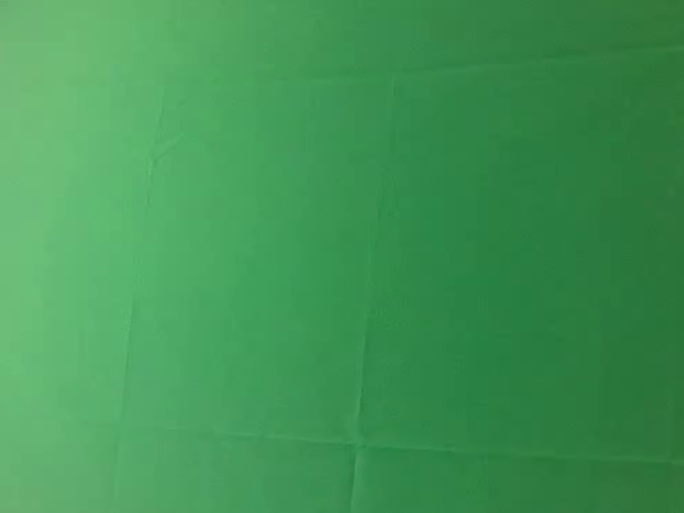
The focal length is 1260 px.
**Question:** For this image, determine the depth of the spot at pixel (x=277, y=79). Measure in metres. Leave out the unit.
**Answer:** 0.890

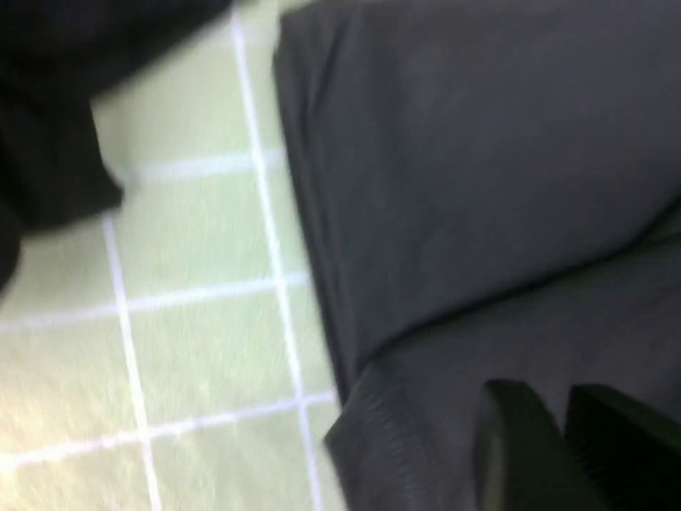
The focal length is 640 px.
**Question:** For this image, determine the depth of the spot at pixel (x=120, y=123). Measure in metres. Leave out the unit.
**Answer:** 0.185

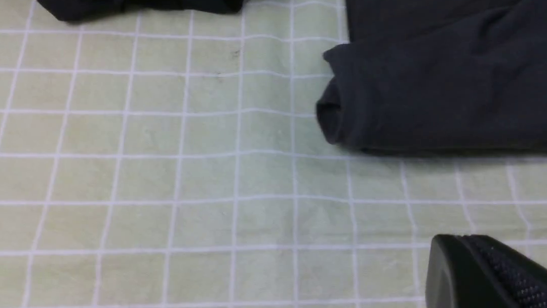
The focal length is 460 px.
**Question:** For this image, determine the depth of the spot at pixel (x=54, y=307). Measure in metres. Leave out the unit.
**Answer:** 0.332

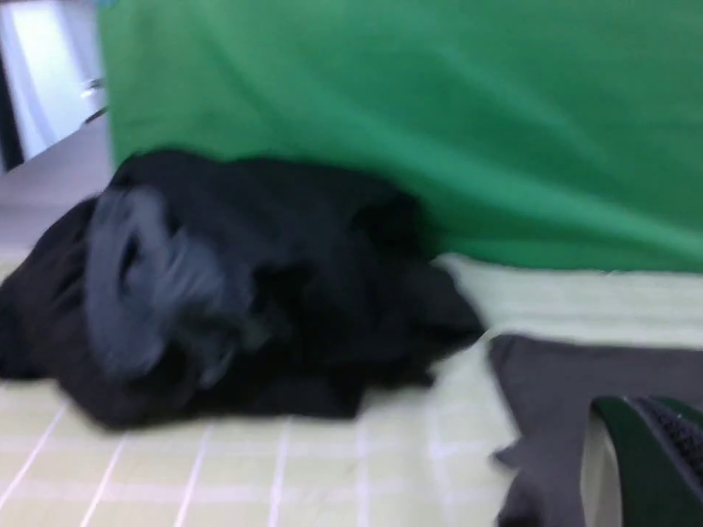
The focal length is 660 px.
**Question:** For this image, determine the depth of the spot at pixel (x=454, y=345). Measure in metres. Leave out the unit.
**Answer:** 0.517

